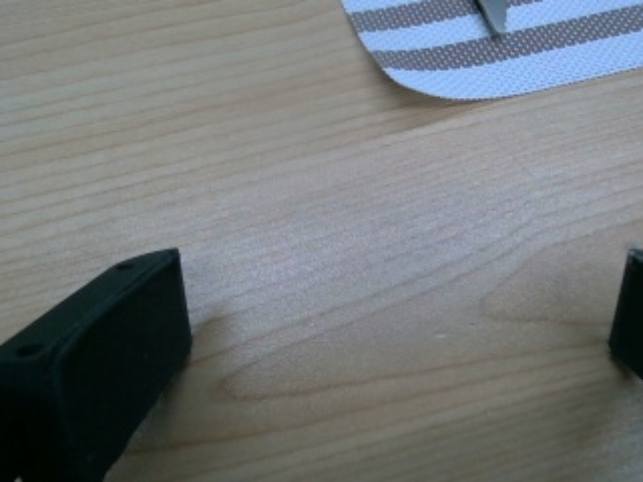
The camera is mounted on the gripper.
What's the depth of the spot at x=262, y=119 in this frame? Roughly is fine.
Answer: approx. 13 centimetres
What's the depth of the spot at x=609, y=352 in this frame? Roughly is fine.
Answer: approx. 9 centimetres
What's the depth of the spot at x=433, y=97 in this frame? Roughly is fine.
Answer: approx. 13 centimetres
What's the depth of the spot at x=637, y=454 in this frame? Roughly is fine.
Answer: approx. 8 centimetres
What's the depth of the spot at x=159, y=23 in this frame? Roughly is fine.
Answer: approx. 15 centimetres
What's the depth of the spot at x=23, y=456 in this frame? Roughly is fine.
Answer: approx. 6 centimetres
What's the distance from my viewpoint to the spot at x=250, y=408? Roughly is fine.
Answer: approx. 9 centimetres
